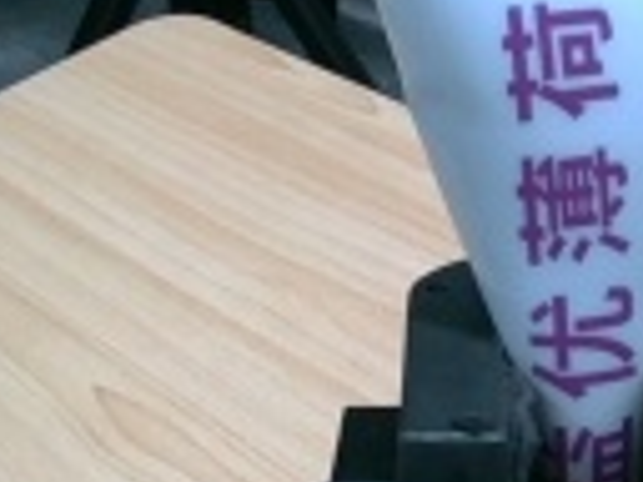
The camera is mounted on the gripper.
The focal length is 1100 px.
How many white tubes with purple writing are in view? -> There is one white tube with purple writing.
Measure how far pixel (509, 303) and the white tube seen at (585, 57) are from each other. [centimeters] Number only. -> 2.0
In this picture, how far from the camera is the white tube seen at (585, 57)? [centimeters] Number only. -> 7.6
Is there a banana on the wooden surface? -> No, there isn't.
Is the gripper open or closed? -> Closed on something.
